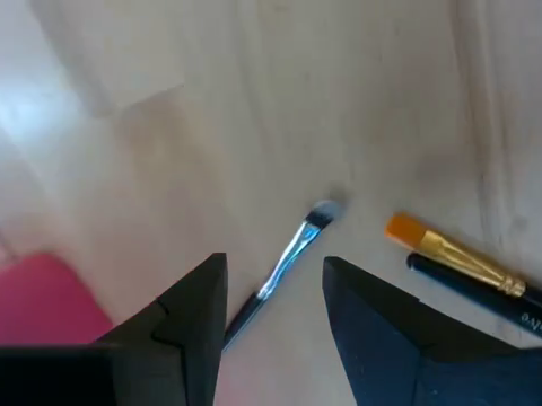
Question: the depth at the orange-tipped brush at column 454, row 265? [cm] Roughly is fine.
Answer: about 12 cm

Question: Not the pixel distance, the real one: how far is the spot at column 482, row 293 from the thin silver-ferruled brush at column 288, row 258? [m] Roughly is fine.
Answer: about 0.06 m

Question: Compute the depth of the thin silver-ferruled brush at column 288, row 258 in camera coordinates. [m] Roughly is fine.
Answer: about 0.14 m

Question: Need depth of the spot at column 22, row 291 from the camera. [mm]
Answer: about 149 mm

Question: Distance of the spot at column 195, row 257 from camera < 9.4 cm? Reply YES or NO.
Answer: NO

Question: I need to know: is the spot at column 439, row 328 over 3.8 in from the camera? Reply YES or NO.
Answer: NO

